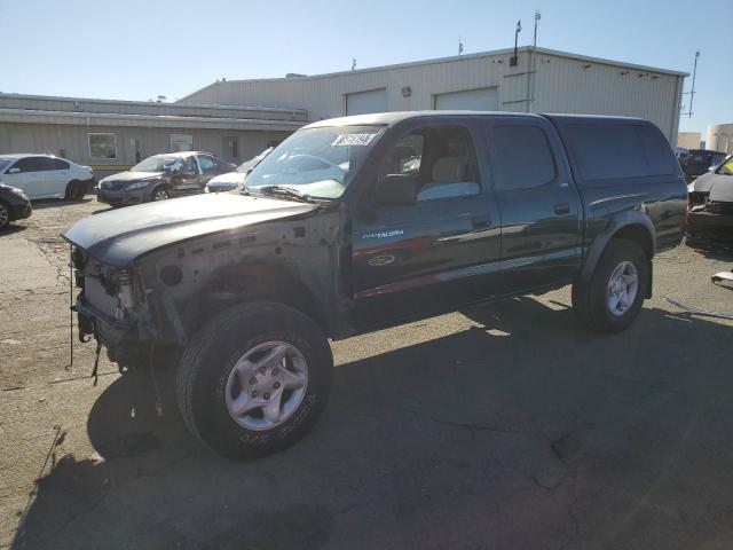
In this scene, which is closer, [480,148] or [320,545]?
[320,545]

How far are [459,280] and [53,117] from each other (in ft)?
79.8

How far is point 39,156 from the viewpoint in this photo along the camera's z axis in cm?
1728

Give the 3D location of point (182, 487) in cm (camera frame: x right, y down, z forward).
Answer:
(-99, 114, 305)

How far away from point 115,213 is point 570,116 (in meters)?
4.00

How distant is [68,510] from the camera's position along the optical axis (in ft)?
9.34

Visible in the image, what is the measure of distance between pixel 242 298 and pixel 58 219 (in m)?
12.5

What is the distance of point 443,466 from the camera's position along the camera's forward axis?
127 inches

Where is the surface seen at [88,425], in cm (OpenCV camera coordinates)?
(-182, 99, 371)

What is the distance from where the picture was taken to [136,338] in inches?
120

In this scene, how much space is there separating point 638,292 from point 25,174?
17.3 m

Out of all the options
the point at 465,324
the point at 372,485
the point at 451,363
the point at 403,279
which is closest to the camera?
the point at 372,485

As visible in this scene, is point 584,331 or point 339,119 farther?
point 584,331

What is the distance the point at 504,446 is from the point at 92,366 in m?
3.35

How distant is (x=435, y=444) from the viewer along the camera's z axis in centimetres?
348

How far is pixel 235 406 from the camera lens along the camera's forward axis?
3195 mm

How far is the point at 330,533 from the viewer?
2.67 metres

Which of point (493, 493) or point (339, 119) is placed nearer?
point (493, 493)

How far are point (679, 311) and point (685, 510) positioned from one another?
13.1 feet

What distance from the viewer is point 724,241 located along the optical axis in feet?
29.6

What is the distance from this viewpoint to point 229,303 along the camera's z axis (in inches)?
140

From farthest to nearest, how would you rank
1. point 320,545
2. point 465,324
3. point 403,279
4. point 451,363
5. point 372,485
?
point 465,324 → point 451,363 → point 403,279 → point 372,485 → point 320,545

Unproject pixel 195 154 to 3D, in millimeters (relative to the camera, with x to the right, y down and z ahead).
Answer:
(-5127, -3618, 16969)
